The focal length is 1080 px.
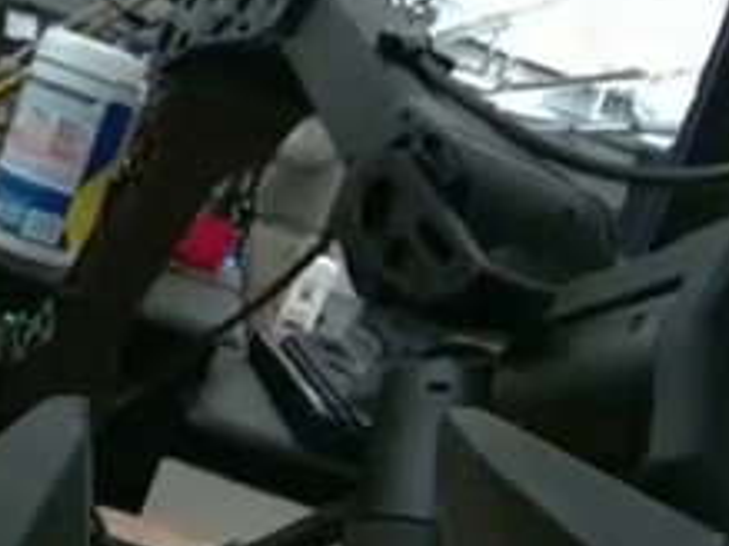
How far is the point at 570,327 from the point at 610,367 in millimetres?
24

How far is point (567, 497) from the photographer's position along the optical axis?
0.287ft

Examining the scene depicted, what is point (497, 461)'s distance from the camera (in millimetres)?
94

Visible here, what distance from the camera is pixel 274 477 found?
1.017 meters

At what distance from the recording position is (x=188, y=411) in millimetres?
1022

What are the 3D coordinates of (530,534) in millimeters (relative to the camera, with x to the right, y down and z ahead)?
(12, 20, 87)

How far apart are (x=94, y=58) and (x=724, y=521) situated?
838 millimetres

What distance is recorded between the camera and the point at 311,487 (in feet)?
3.315

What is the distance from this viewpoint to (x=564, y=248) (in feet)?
1.031

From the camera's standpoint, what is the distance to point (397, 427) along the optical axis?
0.297 metres

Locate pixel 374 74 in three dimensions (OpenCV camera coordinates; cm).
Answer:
(0.2, -6.8, 37.7)

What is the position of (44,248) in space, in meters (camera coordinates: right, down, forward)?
(-0.302, -0.023, 0.984)

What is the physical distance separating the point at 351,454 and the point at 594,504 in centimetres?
94.8

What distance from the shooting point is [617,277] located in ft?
0.893

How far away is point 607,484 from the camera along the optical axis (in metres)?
0.091
